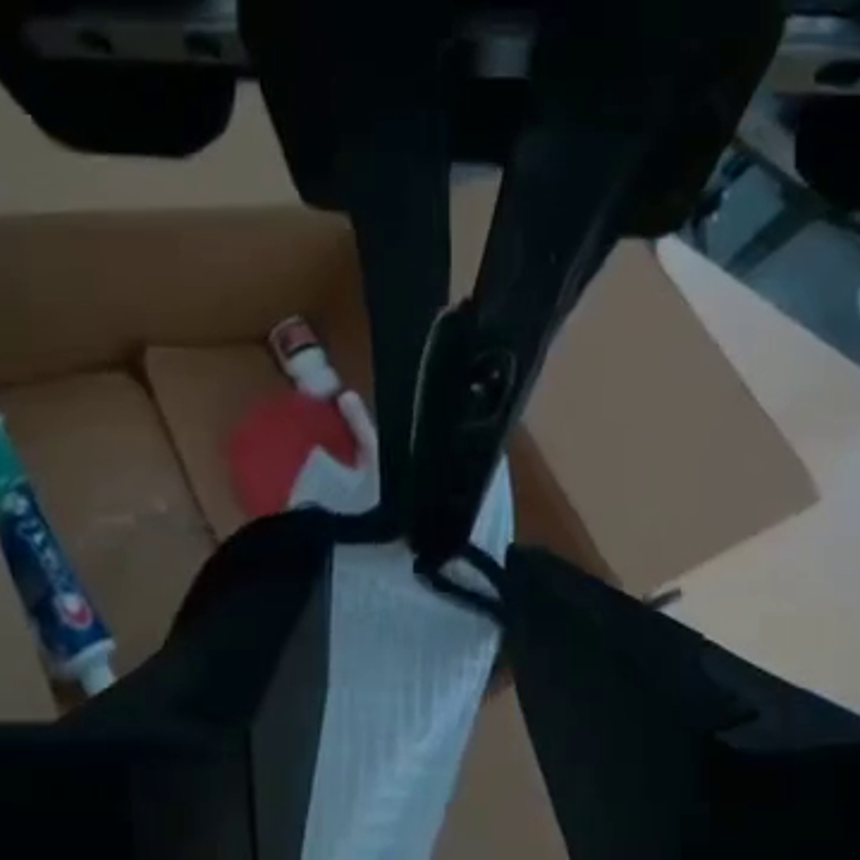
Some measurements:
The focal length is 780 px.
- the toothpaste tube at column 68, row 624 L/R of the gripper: Left.
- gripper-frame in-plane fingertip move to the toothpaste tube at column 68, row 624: Left: 161 mm, then down: 193 mm.
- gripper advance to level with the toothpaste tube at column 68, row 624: 266 mm.
